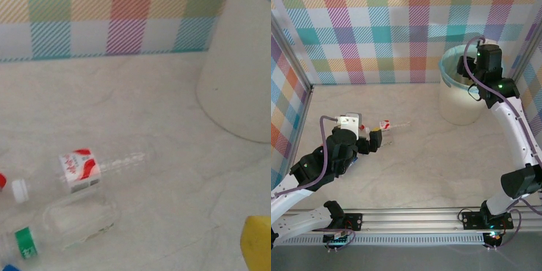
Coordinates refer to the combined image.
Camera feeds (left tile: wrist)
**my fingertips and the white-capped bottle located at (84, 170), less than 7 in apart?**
No

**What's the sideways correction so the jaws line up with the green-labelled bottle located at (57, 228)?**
The arm's lateral step to align the jaws with the green-labelled bottle located at (57, 228) is 1.9 in left.

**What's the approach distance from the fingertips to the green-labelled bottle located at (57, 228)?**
The approach depth from the fingertips to the green-labelled bottle located at (57, 228) is about 7.7 in.

